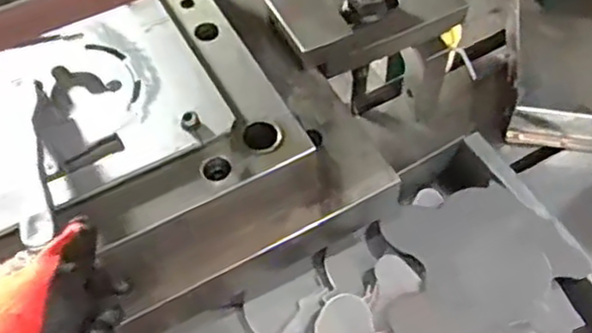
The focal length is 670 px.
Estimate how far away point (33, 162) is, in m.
0.421
